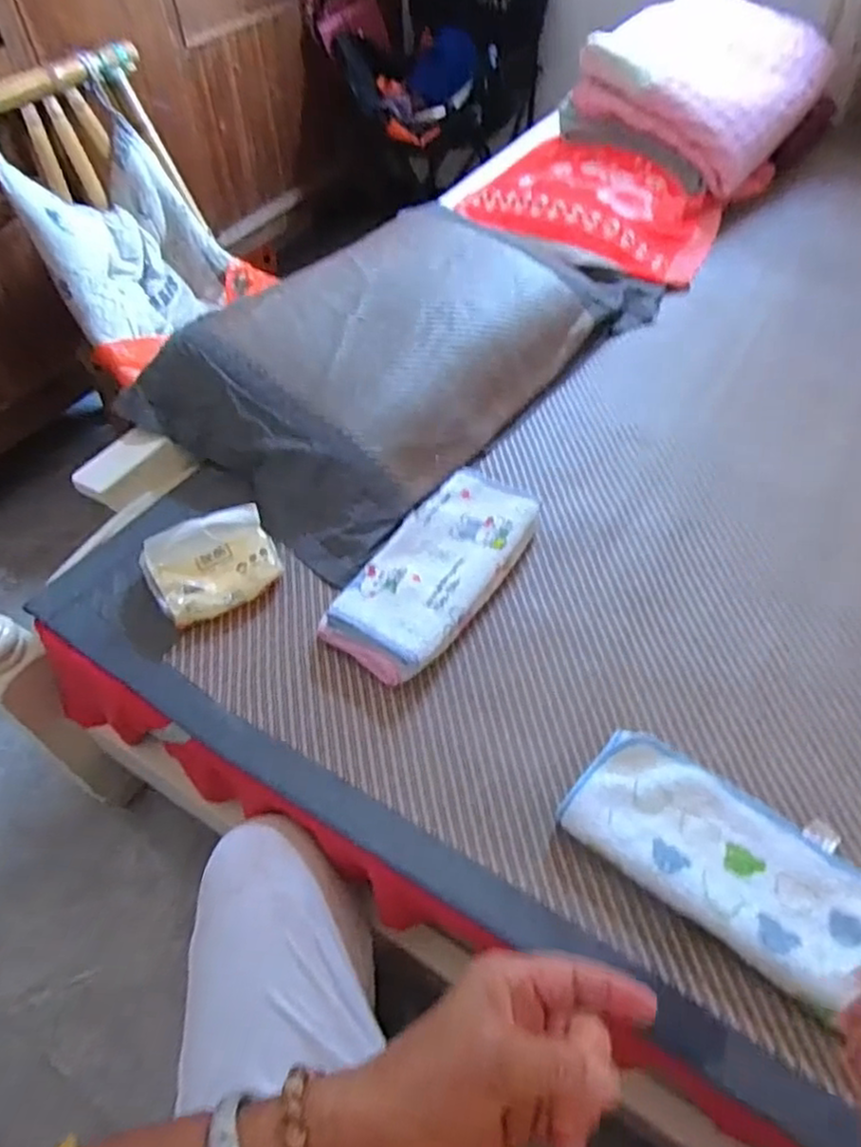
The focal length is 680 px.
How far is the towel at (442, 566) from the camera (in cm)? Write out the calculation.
Endpoints: (511, 489), (357, 662)
Real size ~ 24.3 cm
Apparent size = sqrt((511 - 357)**2 + (662 - 489)**2) = 232 px
Distance = focal length * real size / apparent size = 680 * 24.3 / 232 = 71.2 cm
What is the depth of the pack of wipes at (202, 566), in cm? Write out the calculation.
Endpoints: (152, 595), (271, 538)
Real size ~ 13.5 cm
Apparent size = sqrt((271 - 152)**2 + (595 - 538)**2) = 132 px
Distance = focal length * real size / apparent size = 680 * 13.5 / 132 = 69.5 cm
